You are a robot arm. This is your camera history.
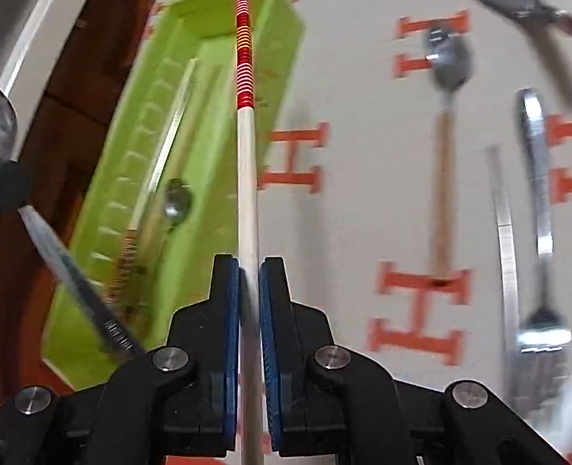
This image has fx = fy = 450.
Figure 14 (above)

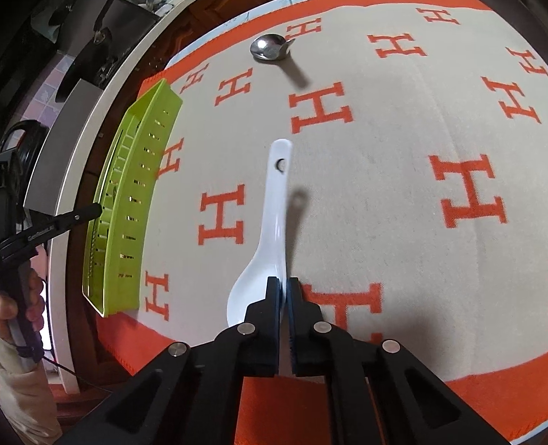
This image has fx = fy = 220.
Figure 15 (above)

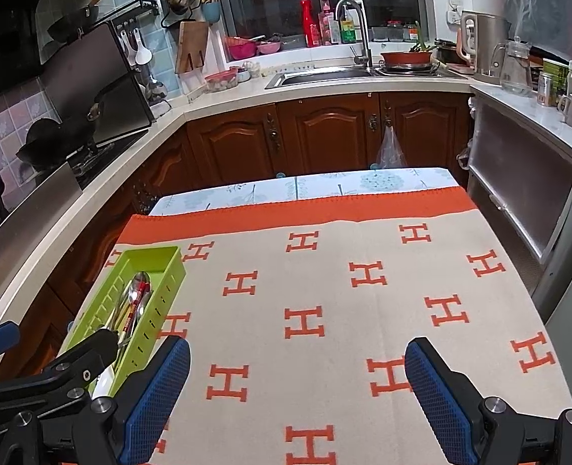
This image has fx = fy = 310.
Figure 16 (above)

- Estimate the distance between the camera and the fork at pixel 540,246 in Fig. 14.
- approximately 0.178m
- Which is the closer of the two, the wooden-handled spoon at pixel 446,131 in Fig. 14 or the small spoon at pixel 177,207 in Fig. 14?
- the wooden-handled spoon
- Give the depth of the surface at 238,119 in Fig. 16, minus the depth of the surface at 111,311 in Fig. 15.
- 0.908m
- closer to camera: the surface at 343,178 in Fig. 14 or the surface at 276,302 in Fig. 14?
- the surface at 276,302 in Fig. 14
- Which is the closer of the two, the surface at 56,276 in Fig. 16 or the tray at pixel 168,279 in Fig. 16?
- the tray at pixel 168,279 in Fig. 16
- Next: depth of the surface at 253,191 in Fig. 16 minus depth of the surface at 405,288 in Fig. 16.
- approximately 0.281m
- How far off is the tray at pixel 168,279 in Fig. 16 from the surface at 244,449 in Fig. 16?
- approximately 0.255m
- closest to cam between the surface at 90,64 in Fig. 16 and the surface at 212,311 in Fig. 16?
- the surface at 212,311 in Fig. 16
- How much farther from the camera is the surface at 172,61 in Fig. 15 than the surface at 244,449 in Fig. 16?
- 0.153m
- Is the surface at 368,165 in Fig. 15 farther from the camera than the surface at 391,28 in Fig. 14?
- nope
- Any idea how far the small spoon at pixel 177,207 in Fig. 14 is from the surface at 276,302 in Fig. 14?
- approximately 0.209m
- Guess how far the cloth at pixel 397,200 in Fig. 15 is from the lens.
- approximately 0.109m
